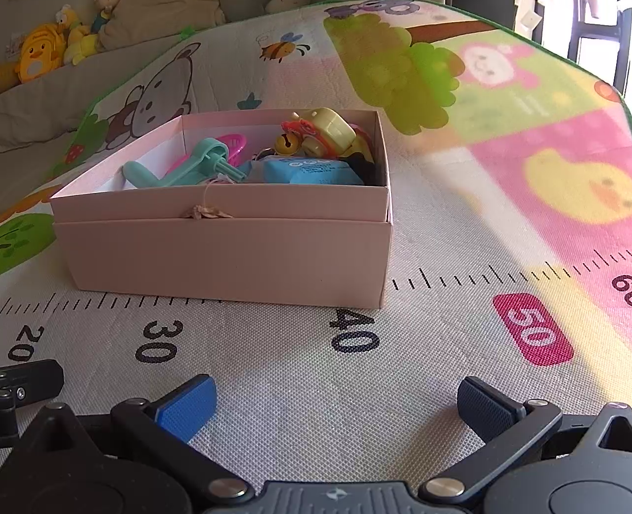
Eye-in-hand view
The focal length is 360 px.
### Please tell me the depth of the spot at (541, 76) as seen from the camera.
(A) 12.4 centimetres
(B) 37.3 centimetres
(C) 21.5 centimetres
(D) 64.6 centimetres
(B)

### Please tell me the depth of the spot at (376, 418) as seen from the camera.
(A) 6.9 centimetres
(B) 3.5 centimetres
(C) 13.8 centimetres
(C)

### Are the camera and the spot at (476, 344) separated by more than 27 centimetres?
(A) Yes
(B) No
(B)

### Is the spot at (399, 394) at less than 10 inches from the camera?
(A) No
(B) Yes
(B)

